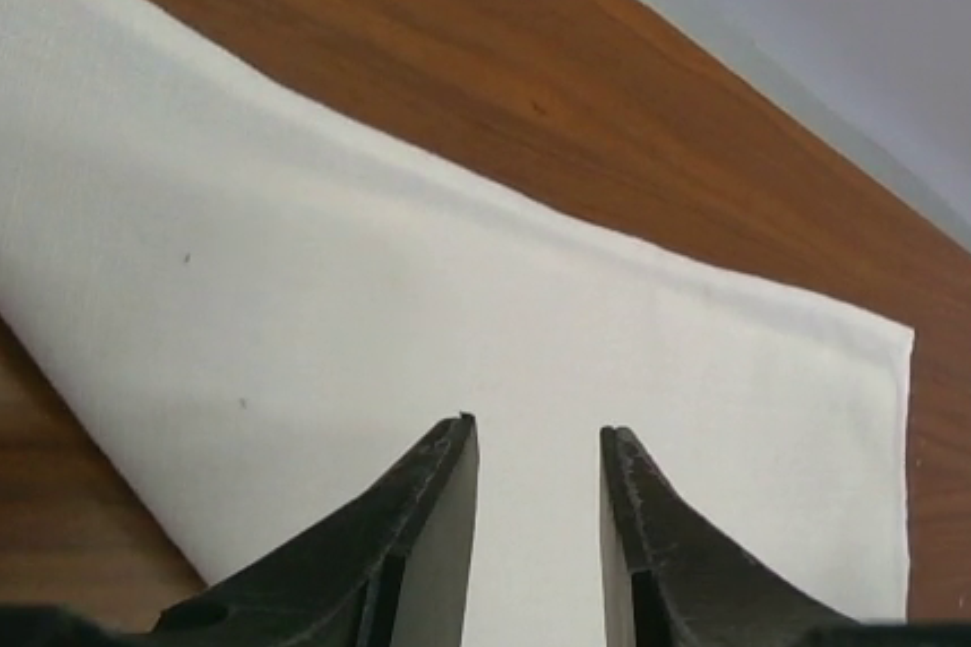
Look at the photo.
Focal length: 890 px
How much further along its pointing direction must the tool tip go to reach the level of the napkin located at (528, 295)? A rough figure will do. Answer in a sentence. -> The napkin located at (528, 295) lies ahead of the gripper tips, along the gripper axis, by 10 centimeters.
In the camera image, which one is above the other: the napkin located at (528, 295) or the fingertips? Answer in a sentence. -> In the camera image, the napkin located at (528, 295) is above the fingertips.
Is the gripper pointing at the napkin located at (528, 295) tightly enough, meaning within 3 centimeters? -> No.
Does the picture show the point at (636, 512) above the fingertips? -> No.
